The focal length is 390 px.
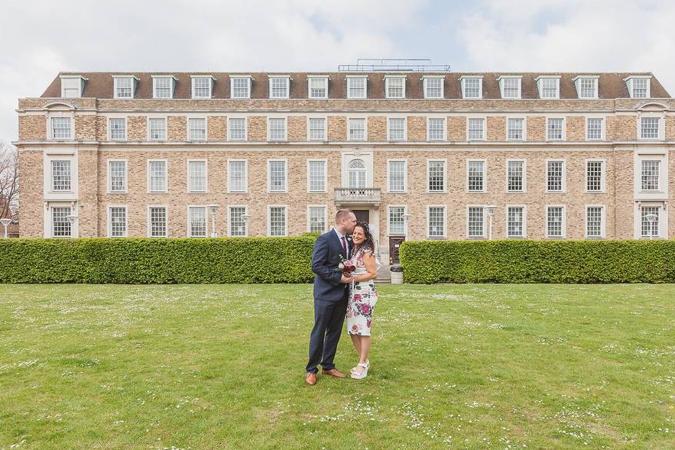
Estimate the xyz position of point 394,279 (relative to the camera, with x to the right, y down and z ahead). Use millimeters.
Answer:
(2533, 2391, 17292)

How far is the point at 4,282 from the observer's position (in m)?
17.2

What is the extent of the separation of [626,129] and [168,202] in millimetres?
35818

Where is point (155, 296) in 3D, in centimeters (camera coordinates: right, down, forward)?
(-607, 237, 1323)

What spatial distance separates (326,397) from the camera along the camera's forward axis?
14.9 feet

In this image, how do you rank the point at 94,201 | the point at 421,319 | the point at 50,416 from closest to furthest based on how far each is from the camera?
the point at 50,416
the point at 421,319
the point at 94,201

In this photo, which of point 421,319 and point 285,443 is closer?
point 285,443

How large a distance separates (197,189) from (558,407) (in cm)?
3051

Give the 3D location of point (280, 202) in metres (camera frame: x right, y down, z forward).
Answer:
(-4.50, -1.80, 31.03)

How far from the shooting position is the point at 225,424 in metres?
3.87

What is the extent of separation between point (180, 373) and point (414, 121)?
2876 centimetres

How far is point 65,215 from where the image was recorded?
30659mm

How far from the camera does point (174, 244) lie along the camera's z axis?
17338mm

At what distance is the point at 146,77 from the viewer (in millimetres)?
33019

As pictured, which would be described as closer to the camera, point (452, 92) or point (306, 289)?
point (306, 289)

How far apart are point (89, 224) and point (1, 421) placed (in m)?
30.9

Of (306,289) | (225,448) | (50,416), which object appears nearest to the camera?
(225,448)

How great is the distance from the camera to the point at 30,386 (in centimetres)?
481

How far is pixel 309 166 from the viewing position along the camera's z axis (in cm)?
3109

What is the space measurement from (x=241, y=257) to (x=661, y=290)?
1632 centimetres

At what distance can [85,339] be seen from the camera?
282 inches

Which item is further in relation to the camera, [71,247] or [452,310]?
[71,247]

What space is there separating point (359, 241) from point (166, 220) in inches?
1155
